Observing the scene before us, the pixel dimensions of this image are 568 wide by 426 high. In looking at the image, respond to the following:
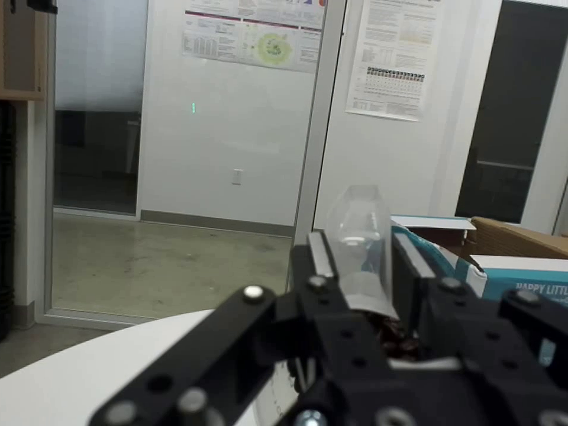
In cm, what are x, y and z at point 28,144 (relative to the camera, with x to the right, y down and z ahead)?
(-93.0, -24.9, 155.9)

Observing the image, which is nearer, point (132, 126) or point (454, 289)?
point (454, 289)

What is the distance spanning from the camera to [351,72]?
2.777 metres

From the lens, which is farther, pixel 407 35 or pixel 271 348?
pixel 407 35

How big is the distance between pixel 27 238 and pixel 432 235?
157.0cm

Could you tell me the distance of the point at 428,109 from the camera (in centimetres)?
282.9

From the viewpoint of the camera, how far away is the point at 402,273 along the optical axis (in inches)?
6.05

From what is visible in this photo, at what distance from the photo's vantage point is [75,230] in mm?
2629

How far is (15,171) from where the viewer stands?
1553mm

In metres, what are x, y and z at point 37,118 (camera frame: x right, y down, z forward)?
(-0.910, -0.349, 1.585)

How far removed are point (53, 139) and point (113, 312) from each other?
2.465 ft

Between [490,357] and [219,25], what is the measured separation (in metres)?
2.717

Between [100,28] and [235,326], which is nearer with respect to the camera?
[235,326]

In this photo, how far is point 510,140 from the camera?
9.259 feet

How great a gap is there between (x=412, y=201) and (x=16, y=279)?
7.683 ft

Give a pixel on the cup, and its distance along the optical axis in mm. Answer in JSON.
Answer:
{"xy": [358, 236], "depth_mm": 167}

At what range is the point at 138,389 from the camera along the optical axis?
8.5cm

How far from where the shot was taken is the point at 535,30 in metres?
2.683
